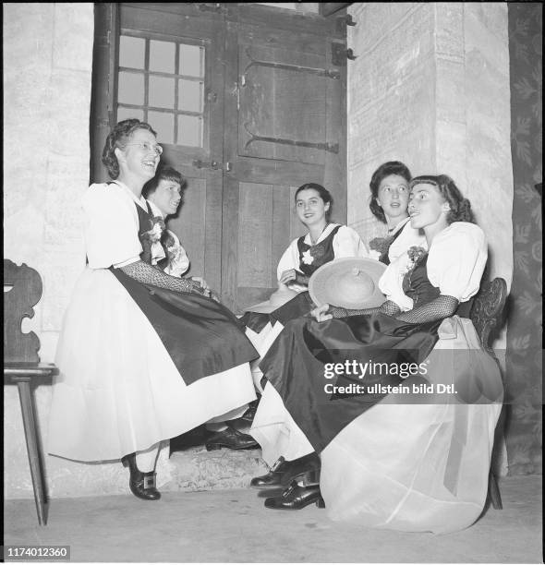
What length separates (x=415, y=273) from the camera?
333cm

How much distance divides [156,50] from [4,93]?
1.46 m

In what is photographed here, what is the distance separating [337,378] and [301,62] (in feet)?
9.60

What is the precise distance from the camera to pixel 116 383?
330cm

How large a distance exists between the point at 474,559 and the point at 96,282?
2235 millimetres

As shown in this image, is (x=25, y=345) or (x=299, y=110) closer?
(x=25, y=345)

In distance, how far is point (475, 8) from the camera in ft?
14.3

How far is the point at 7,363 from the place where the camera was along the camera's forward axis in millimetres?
3141

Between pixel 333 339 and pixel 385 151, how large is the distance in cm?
206

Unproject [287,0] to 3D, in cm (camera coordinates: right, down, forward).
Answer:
(12, -223, 507)

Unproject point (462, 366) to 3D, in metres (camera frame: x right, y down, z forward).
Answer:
(0.91, 0.40, 3.06)

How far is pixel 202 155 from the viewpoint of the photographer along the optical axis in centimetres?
473

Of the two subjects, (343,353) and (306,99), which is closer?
(343,353)

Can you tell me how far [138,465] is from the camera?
3.45 m

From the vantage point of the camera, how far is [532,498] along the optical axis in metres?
3.62

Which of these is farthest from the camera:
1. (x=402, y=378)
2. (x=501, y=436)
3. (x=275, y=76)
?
(x=275, y=76)

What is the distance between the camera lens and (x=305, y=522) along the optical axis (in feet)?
9.75

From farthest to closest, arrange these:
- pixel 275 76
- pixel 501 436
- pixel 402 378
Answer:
pixel 275 76 > pixel 501 436 > pixel 402 378

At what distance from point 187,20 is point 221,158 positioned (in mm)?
1039

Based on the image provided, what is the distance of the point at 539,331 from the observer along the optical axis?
4375mm

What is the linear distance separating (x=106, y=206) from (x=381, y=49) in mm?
2615

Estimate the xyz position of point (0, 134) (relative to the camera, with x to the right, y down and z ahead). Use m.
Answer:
(-1.44, -0.79, 3.40)

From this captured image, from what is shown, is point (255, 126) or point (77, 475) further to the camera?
point (255, 126)
